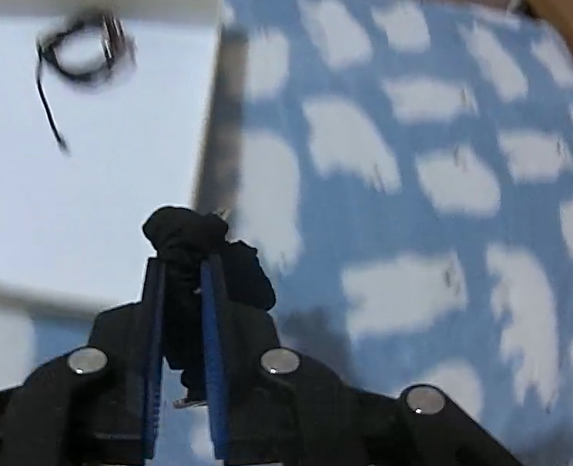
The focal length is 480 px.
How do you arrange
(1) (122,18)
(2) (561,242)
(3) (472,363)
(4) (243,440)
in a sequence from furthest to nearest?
(1) (122,18)
(2) (561,242)
(3) (472,363)
(4) (243,440)

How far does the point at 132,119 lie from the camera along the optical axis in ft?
0.916

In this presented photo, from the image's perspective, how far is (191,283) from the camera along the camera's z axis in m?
0.115

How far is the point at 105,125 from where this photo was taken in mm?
274

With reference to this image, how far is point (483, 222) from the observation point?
0.279 m

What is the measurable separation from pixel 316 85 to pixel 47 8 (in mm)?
218

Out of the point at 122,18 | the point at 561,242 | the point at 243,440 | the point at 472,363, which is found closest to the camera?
the point at 243,440

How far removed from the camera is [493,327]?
0.248 metres

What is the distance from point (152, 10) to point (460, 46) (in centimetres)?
25.7

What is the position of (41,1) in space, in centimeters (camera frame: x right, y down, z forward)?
(-18.6, -17.7, 29.8)

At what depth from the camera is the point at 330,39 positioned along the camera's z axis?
34.3 cm

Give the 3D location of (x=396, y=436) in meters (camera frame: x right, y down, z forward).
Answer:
(0.019, 0.033, 0.070)

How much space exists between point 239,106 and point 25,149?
0.141 m

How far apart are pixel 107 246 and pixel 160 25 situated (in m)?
0.184

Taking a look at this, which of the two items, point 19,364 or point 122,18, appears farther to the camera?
point 122,18

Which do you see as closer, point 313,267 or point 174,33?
point 313,267

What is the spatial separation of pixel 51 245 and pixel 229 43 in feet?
0.643

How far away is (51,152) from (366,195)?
192 mm

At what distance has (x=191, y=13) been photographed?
1.032 feet

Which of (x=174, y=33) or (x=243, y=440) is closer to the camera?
(x=243, y=440)

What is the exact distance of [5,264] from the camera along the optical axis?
21.9 centimetres

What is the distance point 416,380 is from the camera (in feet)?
0.752

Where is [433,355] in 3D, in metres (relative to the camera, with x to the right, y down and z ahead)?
(0.079, 0.066, 0.237)
